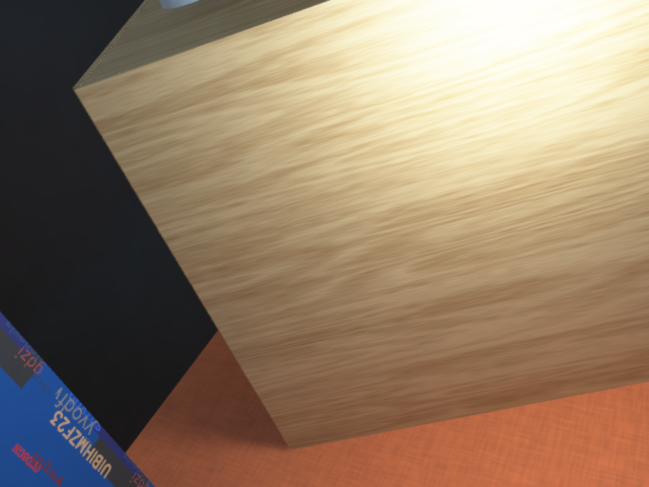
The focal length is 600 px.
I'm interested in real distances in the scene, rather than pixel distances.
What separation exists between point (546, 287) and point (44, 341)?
77.5 cm

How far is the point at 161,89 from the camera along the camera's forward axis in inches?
14.69

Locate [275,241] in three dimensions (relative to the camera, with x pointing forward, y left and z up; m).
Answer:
(0.446, 0.037, 0.001)

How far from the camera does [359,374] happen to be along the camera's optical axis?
536 mm

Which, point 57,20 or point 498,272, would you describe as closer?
point 498,272

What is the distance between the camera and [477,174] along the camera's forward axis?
0.413 meters

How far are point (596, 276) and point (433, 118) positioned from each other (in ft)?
0.634

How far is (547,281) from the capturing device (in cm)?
47.2

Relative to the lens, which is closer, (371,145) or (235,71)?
(235,71)

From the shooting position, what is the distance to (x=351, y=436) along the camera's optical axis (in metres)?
0.591

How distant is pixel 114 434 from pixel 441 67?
3.076 feet

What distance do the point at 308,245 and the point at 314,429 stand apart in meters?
0.225

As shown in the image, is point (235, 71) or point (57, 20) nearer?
point (235, 71)

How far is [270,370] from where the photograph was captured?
1.745 ft

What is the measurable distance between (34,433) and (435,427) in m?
0.351

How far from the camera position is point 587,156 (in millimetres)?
406

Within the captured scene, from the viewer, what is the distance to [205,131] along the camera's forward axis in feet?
1.282

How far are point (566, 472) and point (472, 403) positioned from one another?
0.095 m

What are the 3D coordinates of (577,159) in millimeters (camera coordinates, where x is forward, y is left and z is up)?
(407, -169, 56)

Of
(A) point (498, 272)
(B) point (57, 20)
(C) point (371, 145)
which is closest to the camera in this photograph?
(C) point (371, 145)

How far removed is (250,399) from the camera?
0.673 meters

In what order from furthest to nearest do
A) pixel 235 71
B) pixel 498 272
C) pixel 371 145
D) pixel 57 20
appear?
1. pixel 57 20
2. pixel 498 272
3. pixel 371 145
4. pixel 235 71

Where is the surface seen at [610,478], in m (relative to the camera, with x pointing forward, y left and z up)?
(0.489, -0.230, -0.188)
